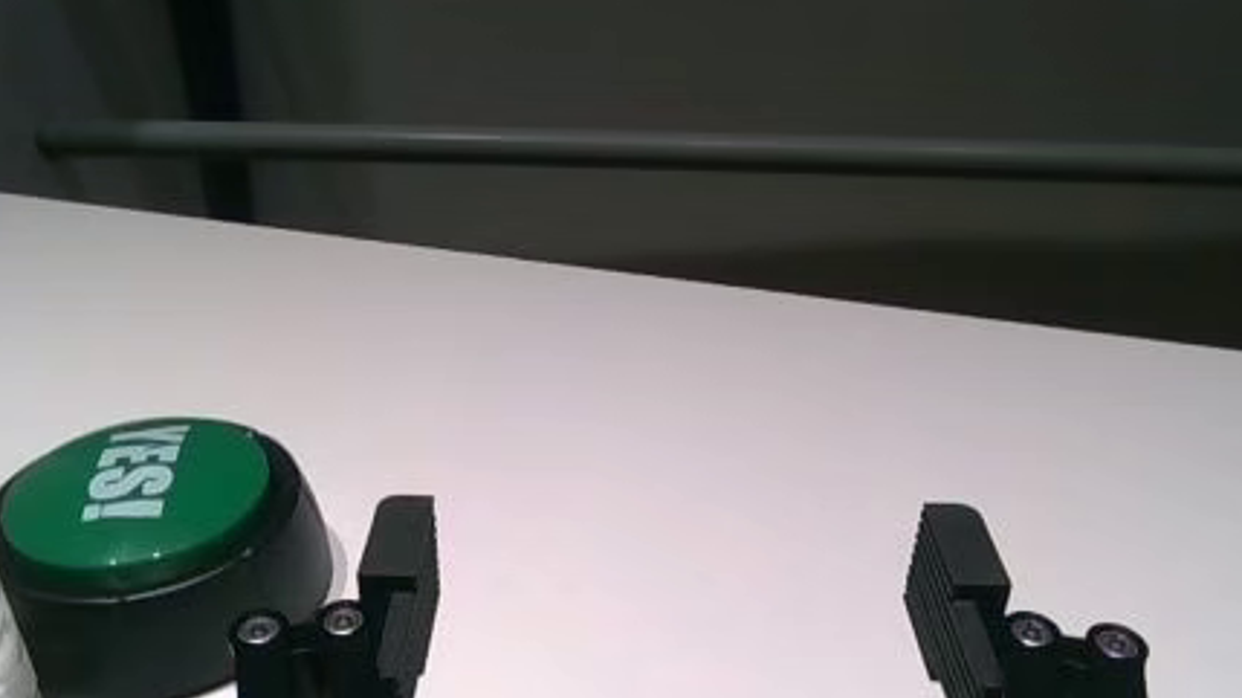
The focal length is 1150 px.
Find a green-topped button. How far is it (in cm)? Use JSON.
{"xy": [134, 508], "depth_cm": 25.2}
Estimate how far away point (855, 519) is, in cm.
31.3
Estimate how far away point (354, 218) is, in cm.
97.0
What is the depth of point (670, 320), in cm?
41.7
